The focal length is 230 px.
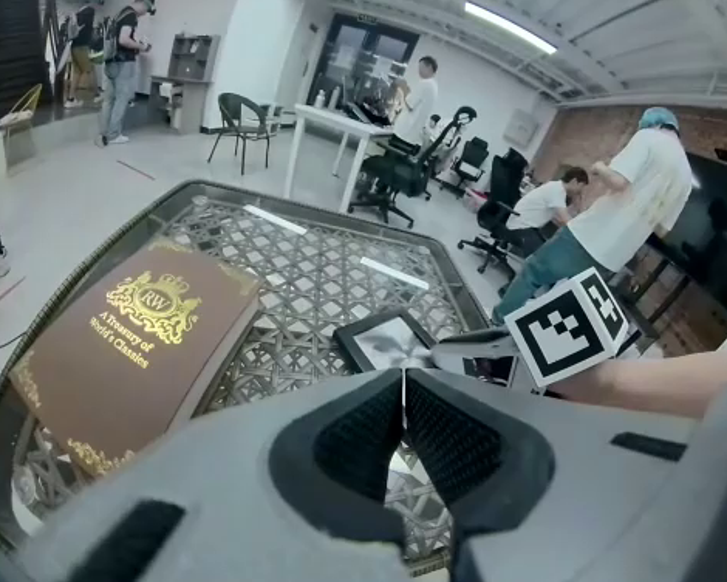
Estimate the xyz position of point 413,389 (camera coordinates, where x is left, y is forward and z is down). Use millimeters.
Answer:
(-19, 91, 40)

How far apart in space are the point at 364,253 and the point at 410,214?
7.215 feet

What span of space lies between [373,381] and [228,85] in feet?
12.927

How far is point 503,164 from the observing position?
173.6 centimetres

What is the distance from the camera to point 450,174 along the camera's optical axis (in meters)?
4.056

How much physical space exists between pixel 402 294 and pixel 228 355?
0.271m

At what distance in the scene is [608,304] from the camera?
0.126 meters

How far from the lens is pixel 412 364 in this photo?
27.3cm

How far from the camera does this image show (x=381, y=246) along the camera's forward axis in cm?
48.6

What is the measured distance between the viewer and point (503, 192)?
182.5 cm

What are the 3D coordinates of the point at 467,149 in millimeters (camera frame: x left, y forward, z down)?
(-1917, 3590, -2647)

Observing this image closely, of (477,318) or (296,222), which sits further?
(296,222)

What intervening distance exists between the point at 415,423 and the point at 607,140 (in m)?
3.790

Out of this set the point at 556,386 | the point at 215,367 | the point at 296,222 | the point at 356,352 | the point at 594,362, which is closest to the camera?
the point at 594,362

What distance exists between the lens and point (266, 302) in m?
0.305

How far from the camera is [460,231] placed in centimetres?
258.9

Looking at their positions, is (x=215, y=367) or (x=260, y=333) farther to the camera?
(x=260, y=333)
